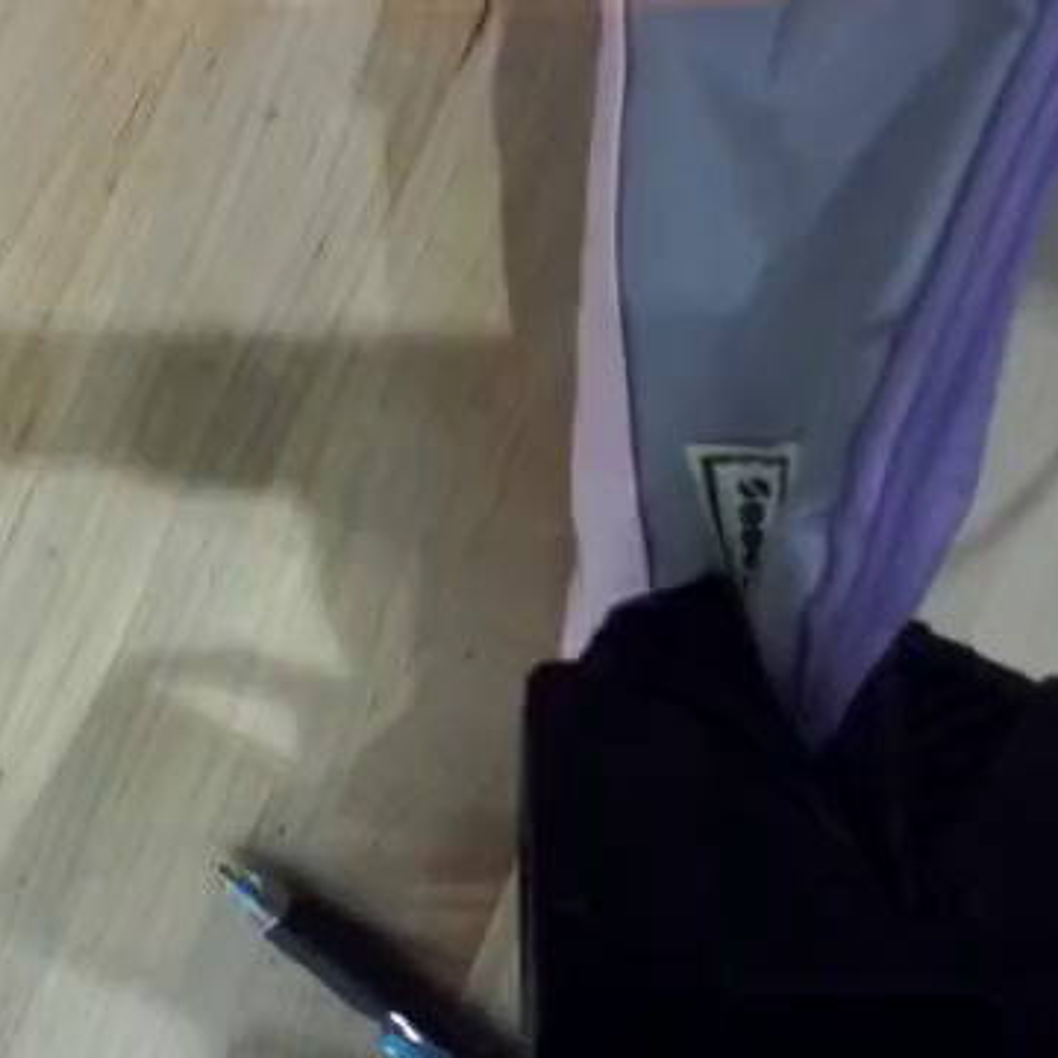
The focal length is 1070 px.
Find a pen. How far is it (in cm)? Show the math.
Location: (315, 956)
Edge pixels: (341, 1000), (391, 938)
Size in pixels = √((391 − 341)² + (1000 − 938)²) = 80 px
Real size ≈ 1.8 cm
Distance = focal length × real size ÷ size in pixels = 1070 × 1.8 ÷ 80 = 24.1 cm
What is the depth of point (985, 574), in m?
0.286
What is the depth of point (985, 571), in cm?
28.5
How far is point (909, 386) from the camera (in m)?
0.140
